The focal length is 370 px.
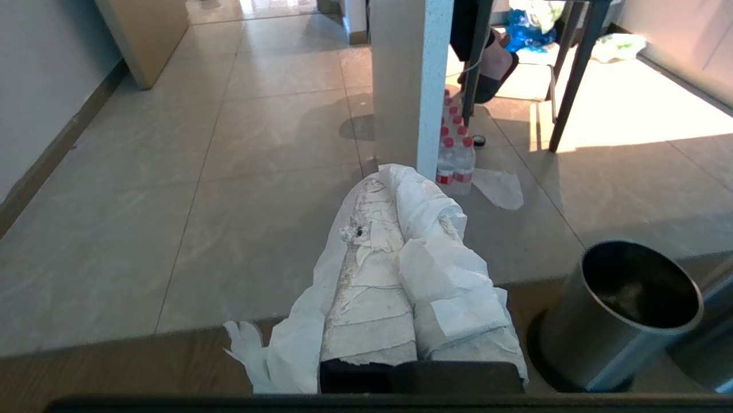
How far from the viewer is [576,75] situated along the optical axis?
3.947 feet

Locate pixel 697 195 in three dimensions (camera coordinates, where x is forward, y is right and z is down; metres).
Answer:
(1.218, 1.102, -0.043)

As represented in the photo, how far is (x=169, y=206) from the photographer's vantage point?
1276 millimetres

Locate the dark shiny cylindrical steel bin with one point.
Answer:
(618, 316)

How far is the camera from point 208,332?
0.940m

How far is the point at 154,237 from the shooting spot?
1177 millimetres

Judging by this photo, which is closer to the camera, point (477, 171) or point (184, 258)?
point (184, 258)

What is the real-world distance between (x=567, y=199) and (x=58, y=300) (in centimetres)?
157.0

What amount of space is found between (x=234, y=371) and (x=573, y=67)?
52.76 inches

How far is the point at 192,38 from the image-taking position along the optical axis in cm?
244.6

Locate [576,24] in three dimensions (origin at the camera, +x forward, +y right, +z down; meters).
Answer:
(1.442, 0.826, -0.725)

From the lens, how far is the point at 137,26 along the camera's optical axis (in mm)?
1851

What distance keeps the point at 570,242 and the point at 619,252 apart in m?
0.376

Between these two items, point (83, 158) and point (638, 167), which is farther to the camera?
point (83, 158)

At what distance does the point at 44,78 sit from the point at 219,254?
1.137m

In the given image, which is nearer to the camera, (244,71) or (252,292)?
(252,292)

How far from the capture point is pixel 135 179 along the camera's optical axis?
1.394 m

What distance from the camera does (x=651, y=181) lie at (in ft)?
4.185
